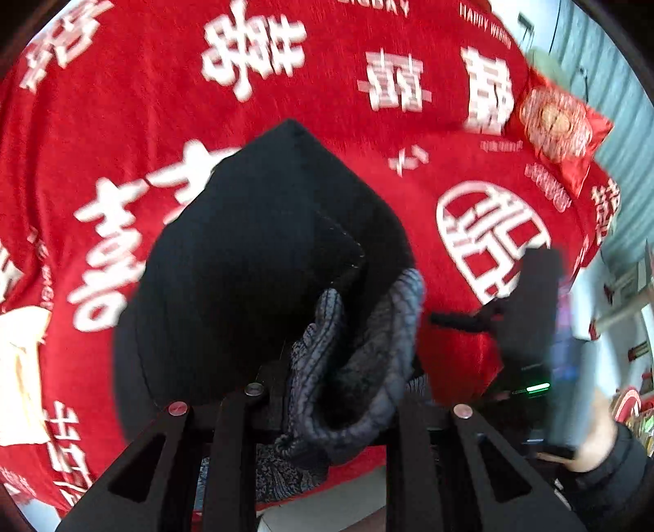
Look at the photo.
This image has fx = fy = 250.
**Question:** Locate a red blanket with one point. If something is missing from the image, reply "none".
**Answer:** 367,131

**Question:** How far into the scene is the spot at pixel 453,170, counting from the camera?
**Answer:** 446 mm

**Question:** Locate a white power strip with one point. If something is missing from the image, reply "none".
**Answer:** none

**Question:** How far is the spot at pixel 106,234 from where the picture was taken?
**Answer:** 337 mm

